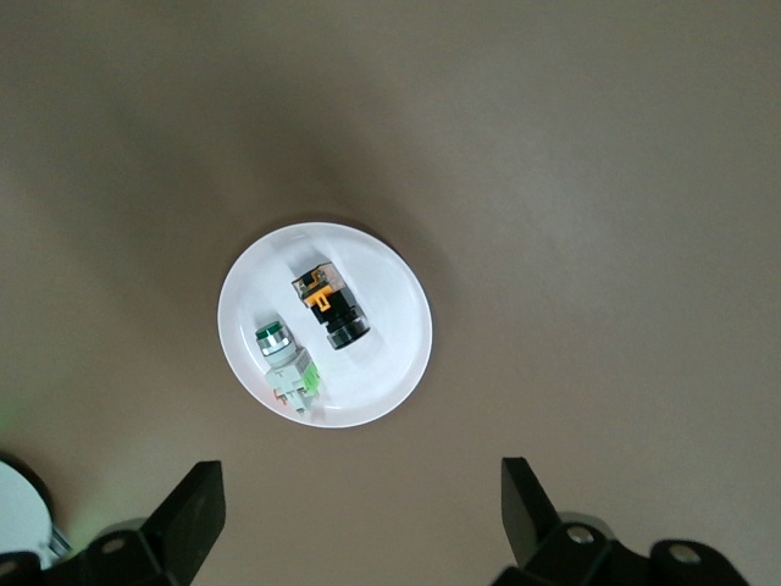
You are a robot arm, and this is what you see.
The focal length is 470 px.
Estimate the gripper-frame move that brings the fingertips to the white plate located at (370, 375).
Left by 7mm, then down by 41mm, then forward by 252mm
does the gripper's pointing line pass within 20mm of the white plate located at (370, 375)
No
